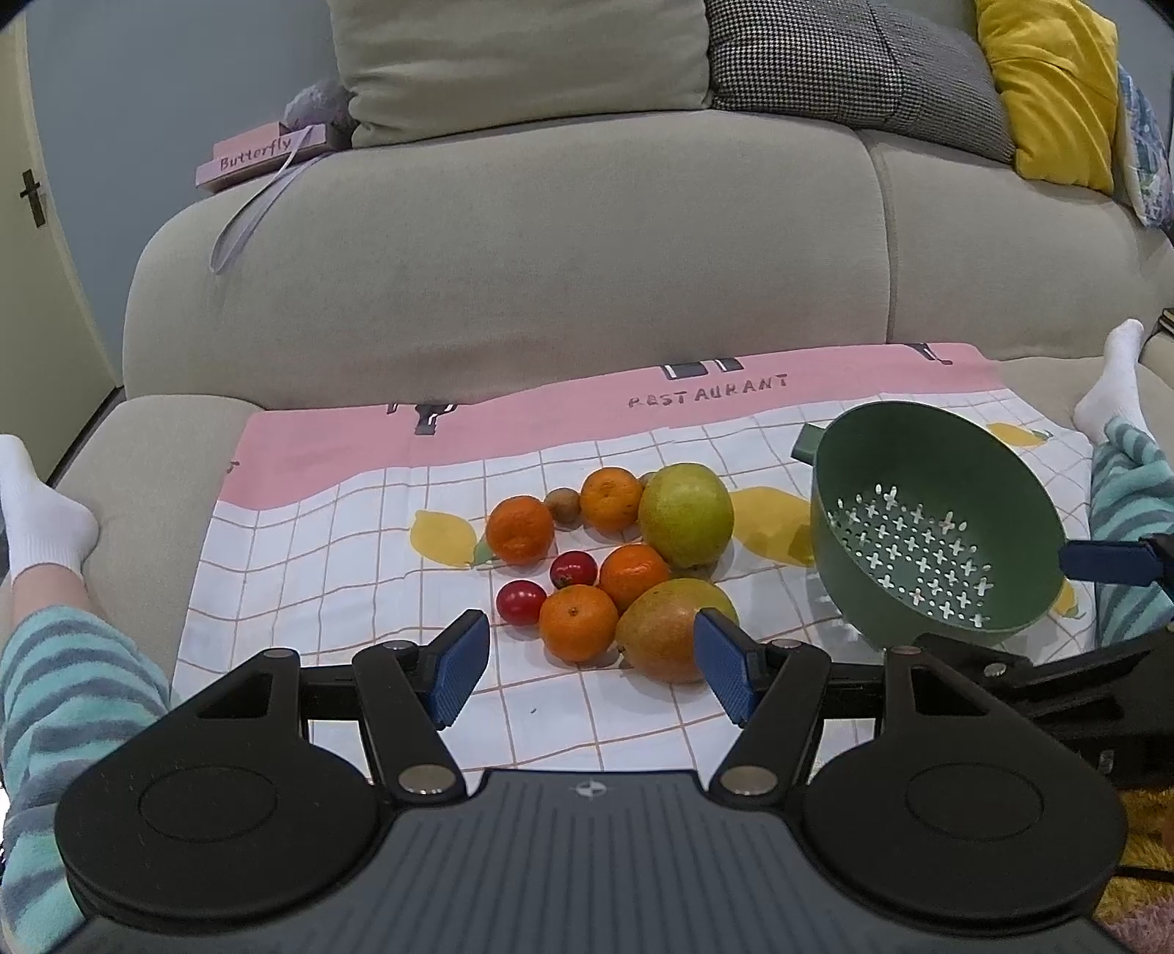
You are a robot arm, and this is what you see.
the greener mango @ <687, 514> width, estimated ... 2.8 inches
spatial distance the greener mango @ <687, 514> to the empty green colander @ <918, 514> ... 8.3 inches
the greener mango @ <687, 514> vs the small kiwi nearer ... The greener mango
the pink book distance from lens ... 19.2 inches
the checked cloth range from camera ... 14.9 inches
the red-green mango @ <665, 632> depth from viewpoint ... 11.2 inches
